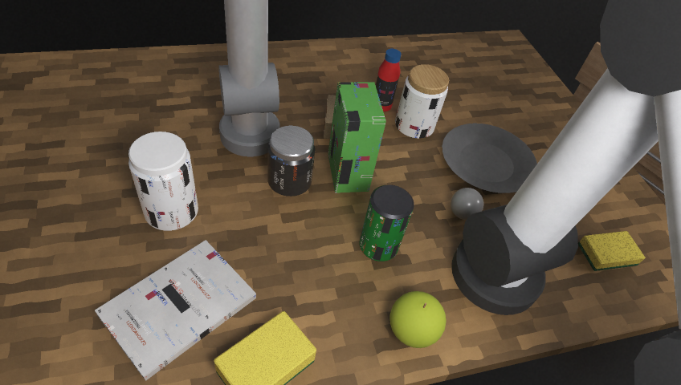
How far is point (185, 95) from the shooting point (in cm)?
102.2

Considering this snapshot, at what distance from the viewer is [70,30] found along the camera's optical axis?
234.6cm

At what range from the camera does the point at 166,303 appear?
0.712m

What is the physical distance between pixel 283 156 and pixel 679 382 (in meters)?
0.583

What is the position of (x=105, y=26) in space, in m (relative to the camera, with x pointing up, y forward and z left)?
(0.793, 2.398, 1.123)

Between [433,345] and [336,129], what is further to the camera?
[336,129]

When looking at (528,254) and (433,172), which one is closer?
(528,254)

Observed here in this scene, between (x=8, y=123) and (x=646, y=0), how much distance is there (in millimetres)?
998

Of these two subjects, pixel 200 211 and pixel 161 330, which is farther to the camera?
pixel 200 211

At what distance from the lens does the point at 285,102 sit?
3.424 feet

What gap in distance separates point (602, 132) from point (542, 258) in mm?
237

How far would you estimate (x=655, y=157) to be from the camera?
1598 millimetres

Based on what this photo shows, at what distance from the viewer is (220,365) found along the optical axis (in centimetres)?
63.9

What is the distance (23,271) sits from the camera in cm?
73.3

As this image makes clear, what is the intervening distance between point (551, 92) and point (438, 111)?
0.374 metres

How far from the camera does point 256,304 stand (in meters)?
0.742

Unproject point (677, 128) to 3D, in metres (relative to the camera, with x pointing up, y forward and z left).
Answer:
(0.054, 0.421, -0.283)
